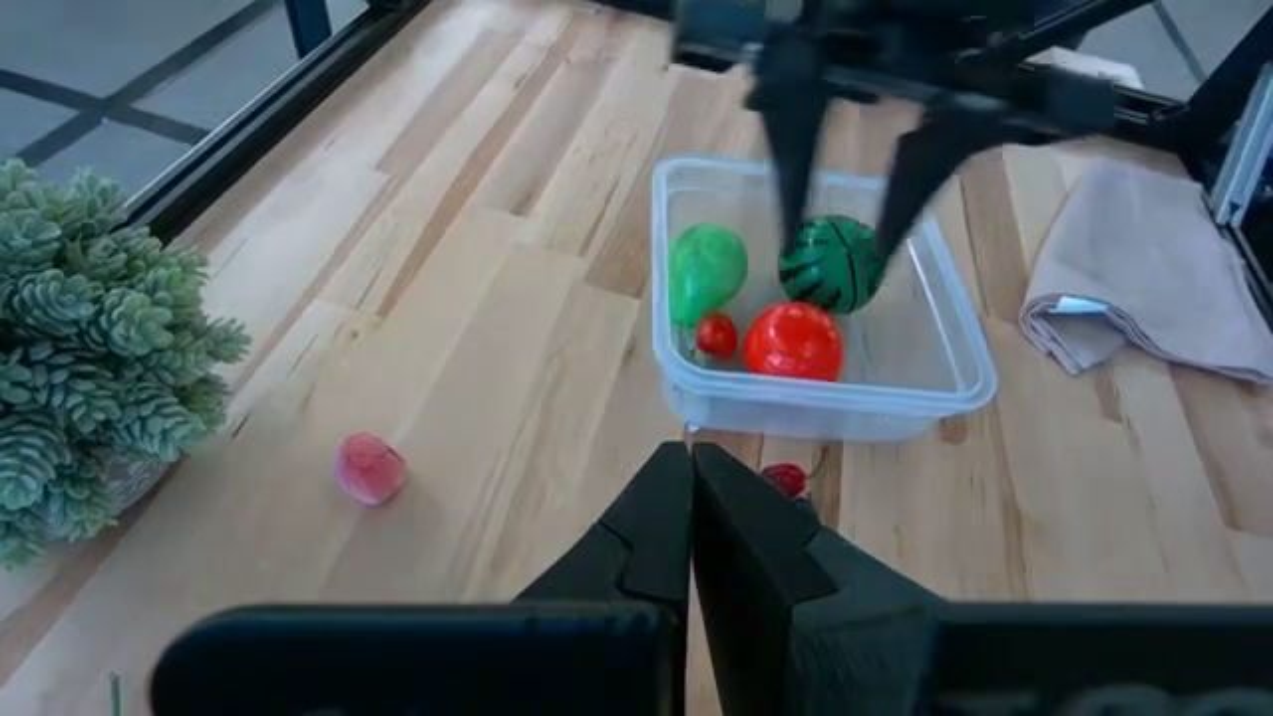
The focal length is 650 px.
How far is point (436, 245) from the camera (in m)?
0.403
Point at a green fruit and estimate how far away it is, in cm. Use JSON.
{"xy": [705, 267], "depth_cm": 36.7}
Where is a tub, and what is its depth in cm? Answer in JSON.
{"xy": [816, 388], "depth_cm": 30.4}
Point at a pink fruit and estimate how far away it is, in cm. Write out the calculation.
Location: (368, 472)
Edge pixels: (339, 447), (398, 492)
Size in the image = √((398 - 339)² + (492 - 447)²) = 74 px
Physical size ≈ 3.3 cm
Distance from the camera = focal length · physical size / size in the image = 650 · 3.3 / 74 = 29.0 cm
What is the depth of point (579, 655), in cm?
3.5
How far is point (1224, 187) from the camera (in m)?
0.570
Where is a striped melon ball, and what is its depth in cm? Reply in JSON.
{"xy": [830, 259], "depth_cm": 36.7}
